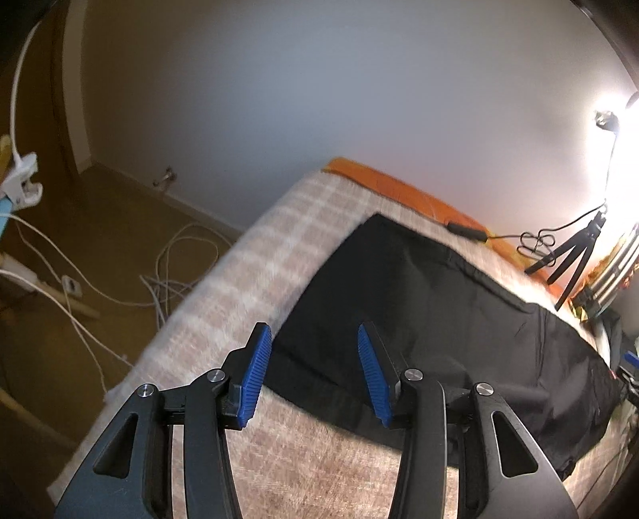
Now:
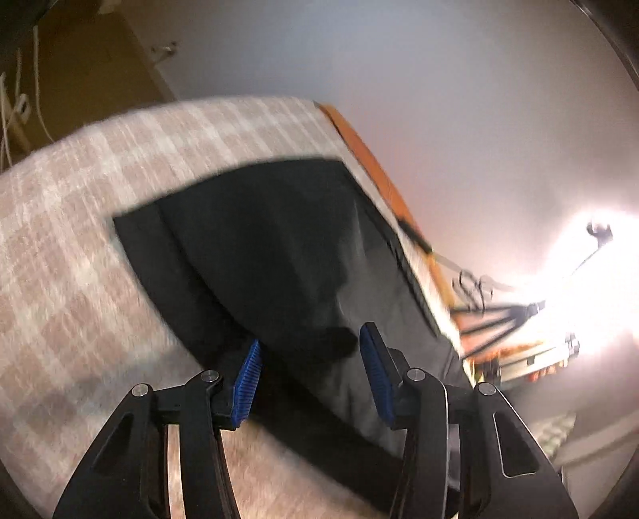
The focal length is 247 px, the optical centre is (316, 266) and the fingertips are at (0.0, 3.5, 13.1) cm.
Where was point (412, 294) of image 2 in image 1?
[486, 289]
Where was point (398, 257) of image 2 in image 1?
[461, 267]
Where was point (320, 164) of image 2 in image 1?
[360, 230]
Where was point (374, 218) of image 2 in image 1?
[427, 251]
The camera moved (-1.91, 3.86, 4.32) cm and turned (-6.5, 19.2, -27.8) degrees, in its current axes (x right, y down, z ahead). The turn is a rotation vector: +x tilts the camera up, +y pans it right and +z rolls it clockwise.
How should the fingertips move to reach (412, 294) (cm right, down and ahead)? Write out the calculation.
Match in image 1: (486, 289)
Lens distortion: too large to triangulate
Estimated depth ≈ 23.4 cm
Right of the camera ≈ 9.7 cm
Down from the camera ≈ 2.8 cm
Offset = (right, down, depth) − fingertips = (9.7, 2.8, 23.4) − (0.0, 3.5, 13.1) = (9.7, -0.7, 10.3) cm
Is that point where the fingertips would close? no
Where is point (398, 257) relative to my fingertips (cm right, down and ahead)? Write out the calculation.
Match in image 1: (461, 267)
Lens distortion: too large to triangulate
Estimated depth ≈ 23.4 cm
Right of the camera ≈ 8.2 cm
Down from the camera ≈ -0.9 cm
Offset = (right, down, depth) − fingertips = (8.2, -0.9, 23.4) − (0.0, 3.5, 13.1) = (8.2, -4.4, 10.3) cm
Is that point where the fingertips would close? no
